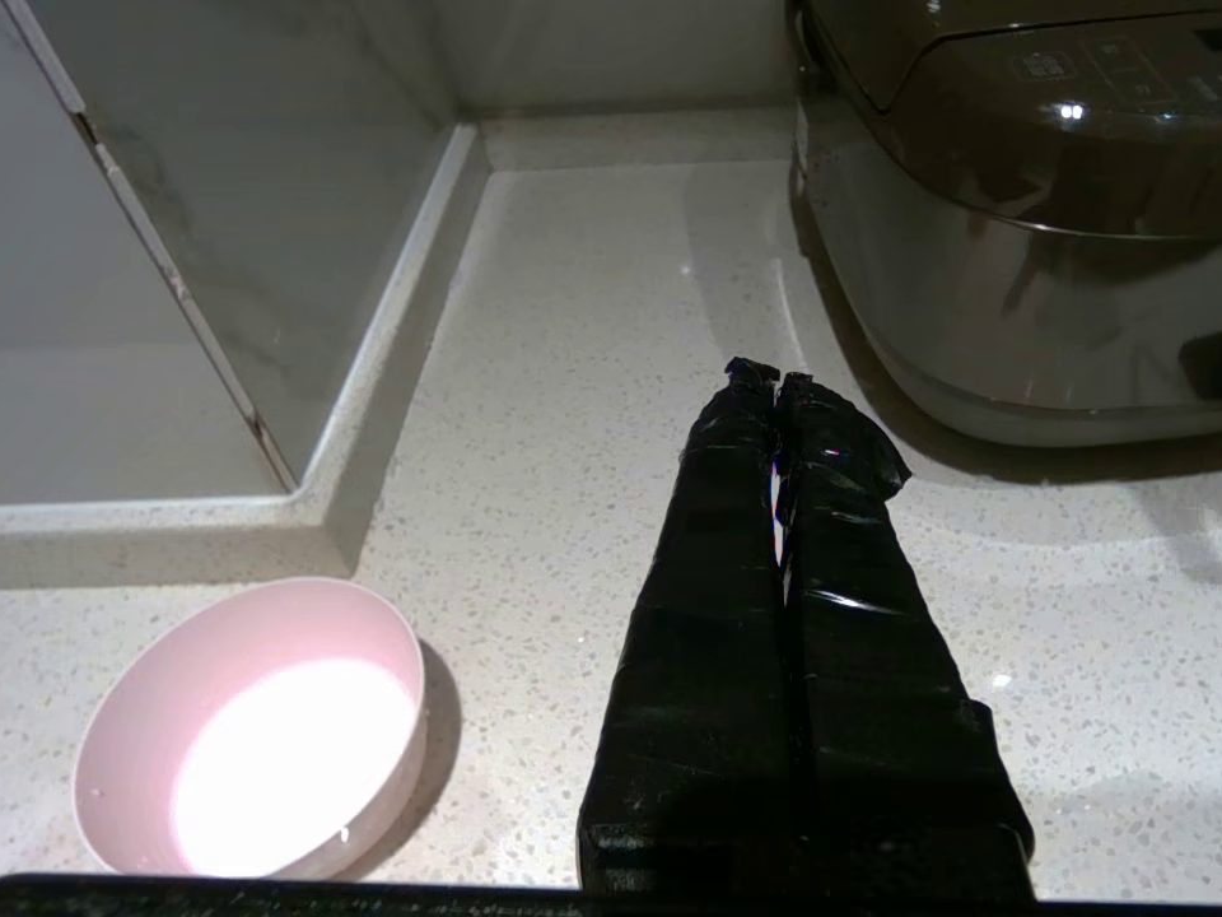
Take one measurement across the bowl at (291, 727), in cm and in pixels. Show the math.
Actual span: about 11.8 cm
Edge pixels: (89, 722), (427, 731)
Apparent span = sqrt((427 - 89)^2 + (731 - 722)^2) = 338 px
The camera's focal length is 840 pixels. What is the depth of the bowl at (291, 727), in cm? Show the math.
Distance = focal length * actual span / apparent span = 840 * 11.8 / 338 = 29.3 cm
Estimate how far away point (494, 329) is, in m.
0.502
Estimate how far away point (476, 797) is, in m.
0.311
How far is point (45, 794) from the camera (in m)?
0.316
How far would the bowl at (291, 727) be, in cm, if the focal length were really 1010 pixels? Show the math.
Distance = focal length * actual span / apparent span = 1010 * 11.8 / 338 = 35.3 cm
